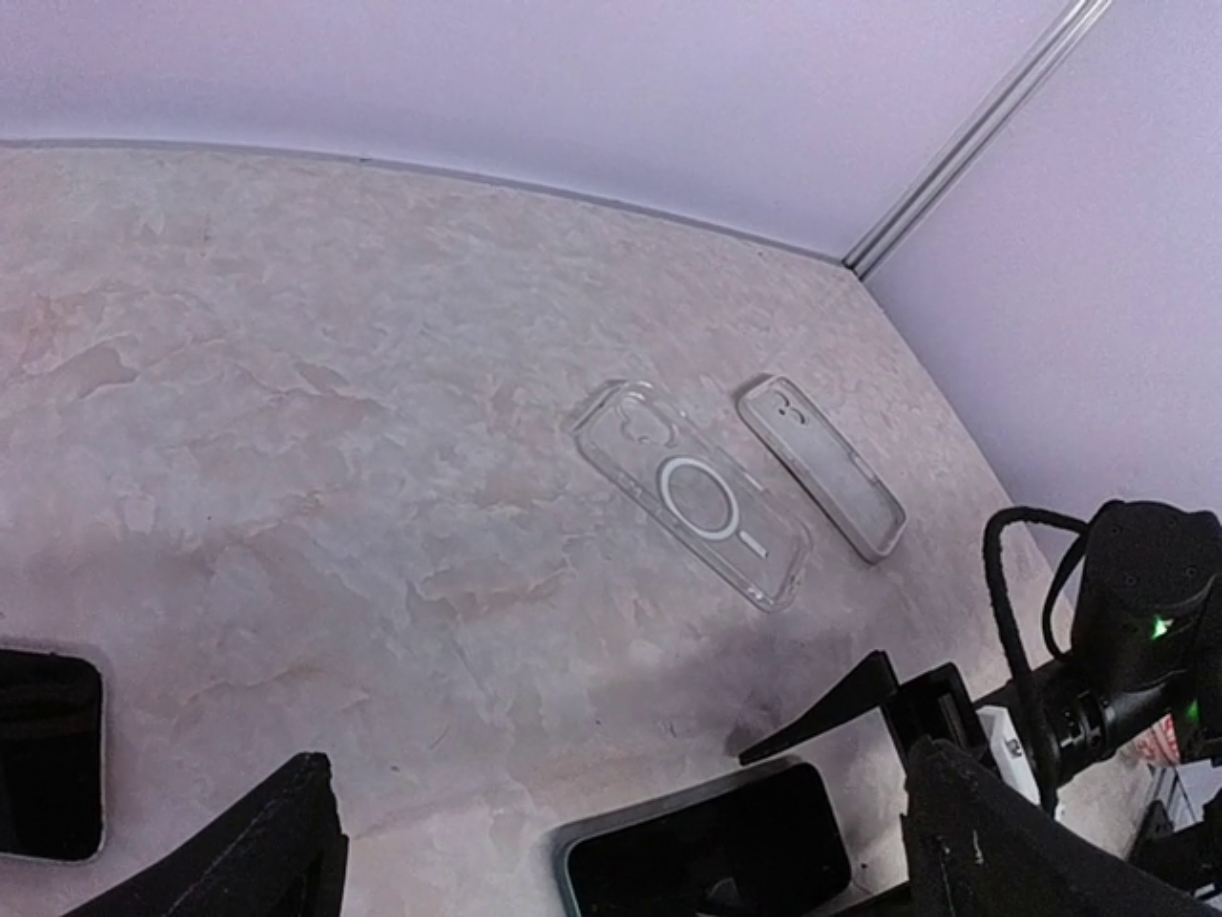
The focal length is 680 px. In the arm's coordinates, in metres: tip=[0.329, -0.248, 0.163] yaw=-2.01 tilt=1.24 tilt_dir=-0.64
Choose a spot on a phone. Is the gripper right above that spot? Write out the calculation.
Phone: at (757, 849)
Spot straight below the gripper: (401, 874)
Offset right in the image ≈ 0.151 m
Offset up in the image ≈ 0.020 m
Image right, in the arm's axes = (cos(yaw), sin(yaw)) = (cos(-2.01), sin(-2.01)) = (-0.425, -0.905)
Image up, in the arm's axes = (-sin(yaw), cos(yaw)) = (0.905, -0.425)
Move = offset right * image right + offset up * image up = 0.151 * (-0.425, -0.905) + 0.020 * (0.905, -0.425) = (-0.046, -0.145) m
Goal = tip + move = (0.329, -0.248) + (-0.046, -0.145) = (0.283, -0.393) m
Distance to move = sqrt((-0.046)^2 + (-0.145)^2) = 0.152 m
Lined up (within 0.02 m)? 0.152 >= 0.02, so no
